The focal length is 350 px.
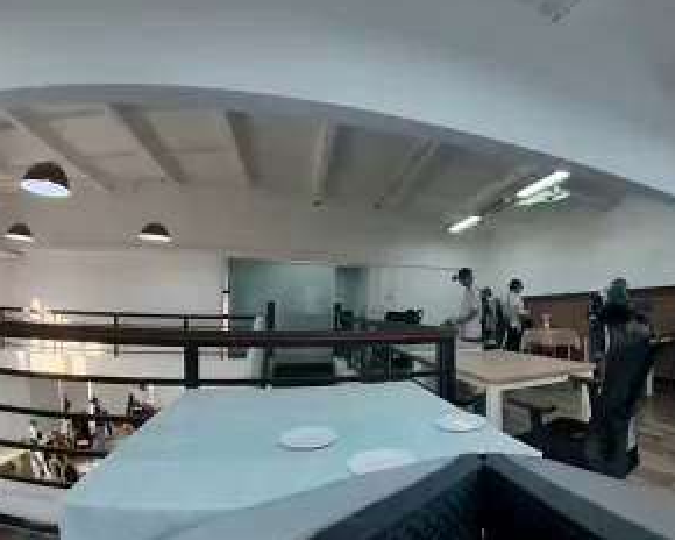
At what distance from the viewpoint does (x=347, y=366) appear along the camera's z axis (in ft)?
19.696

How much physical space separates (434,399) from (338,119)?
1538 mm

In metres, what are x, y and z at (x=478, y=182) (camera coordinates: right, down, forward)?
(2.359, -1.570, 5.677)

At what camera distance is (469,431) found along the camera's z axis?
0.873 metres

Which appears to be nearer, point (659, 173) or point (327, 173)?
point (659, 173)

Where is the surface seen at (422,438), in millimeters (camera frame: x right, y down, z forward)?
(203, 456, 870)

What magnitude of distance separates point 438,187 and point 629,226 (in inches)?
133.42

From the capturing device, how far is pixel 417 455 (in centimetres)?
76.7

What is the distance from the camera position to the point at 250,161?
20.754 ft

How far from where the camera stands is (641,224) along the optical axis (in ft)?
11.596

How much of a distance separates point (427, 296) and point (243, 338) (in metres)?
4.580

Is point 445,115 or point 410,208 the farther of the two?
point 410,208

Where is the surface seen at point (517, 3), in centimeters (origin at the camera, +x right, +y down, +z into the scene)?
(117.0, -207.0, 204.7)

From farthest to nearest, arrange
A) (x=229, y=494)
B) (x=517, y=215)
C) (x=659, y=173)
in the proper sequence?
(x=517, y=215)
(x=659, y=173)
(x=229, y=494)

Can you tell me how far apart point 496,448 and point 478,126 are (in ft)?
5.855

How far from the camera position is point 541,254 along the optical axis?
198.25 inches

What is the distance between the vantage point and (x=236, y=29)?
181.2 cm

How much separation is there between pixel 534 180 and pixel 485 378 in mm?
4051

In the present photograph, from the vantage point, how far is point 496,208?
510.0cm

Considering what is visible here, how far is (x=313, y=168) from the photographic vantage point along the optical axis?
645.3 cm

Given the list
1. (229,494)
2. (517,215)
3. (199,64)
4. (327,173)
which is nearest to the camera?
(229,494)

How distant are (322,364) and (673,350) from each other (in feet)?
20.281

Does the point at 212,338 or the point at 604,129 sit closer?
the point at 212,338
